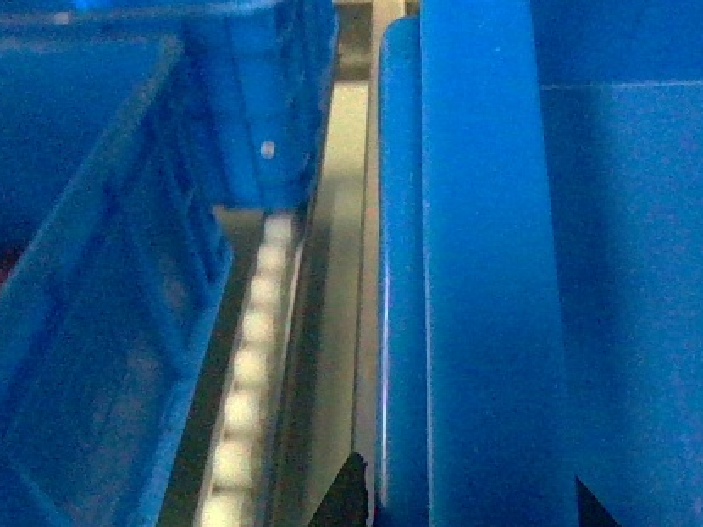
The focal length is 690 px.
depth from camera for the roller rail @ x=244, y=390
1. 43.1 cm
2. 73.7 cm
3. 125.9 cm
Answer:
1
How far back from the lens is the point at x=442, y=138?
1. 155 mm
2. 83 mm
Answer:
2
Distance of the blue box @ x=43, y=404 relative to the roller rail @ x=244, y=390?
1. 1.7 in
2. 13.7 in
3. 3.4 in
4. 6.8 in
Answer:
4
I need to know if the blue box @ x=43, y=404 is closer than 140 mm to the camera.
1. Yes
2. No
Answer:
2
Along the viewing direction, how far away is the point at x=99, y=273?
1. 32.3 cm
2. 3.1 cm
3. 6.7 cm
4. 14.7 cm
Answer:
1
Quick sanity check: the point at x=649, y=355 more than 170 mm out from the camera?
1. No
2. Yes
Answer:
2
